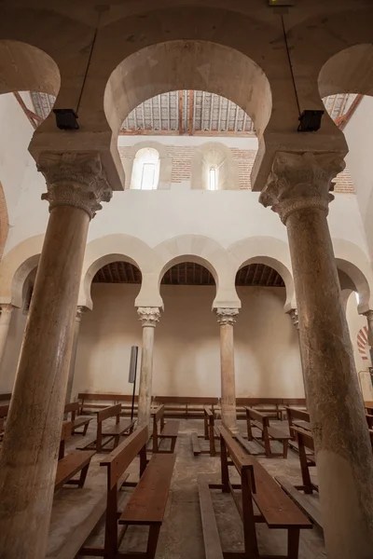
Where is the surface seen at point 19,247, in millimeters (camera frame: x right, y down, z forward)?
(-5002, -961, 8938)

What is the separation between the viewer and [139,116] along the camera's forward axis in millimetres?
10875

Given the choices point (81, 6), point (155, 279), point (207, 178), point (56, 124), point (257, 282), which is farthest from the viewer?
point (257, 282)

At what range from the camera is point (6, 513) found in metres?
2.10

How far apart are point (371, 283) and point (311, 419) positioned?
7395 mm

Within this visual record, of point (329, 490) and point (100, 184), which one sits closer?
point (329, 490)

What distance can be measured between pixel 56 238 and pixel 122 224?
21.3 ft

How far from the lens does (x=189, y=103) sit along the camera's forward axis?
10.4m

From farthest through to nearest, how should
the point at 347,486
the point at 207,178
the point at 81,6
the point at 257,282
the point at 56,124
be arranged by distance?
1. the point at 257,282
2. the point at 207,178
3. the point at 81,6
4. the point at 56,124
5. the point at 347,486

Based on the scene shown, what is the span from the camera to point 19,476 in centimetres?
223

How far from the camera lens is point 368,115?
29.4 ft

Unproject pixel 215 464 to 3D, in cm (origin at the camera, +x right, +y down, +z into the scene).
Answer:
(51, 324, 523)

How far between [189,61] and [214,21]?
1.71 feet

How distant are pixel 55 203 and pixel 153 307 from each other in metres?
5.20

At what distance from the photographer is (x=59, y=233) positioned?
307cm

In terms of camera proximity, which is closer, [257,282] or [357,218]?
[357,218]

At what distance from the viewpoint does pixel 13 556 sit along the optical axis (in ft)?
6.63

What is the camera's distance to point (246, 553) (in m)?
2.38

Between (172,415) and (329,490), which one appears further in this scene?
(172,415)

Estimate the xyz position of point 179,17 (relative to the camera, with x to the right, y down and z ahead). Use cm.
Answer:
(-9, -339, 387)

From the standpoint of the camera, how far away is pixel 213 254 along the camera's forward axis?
8836mm

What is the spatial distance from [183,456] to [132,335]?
718 cm

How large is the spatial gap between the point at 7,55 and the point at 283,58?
11.5 ft
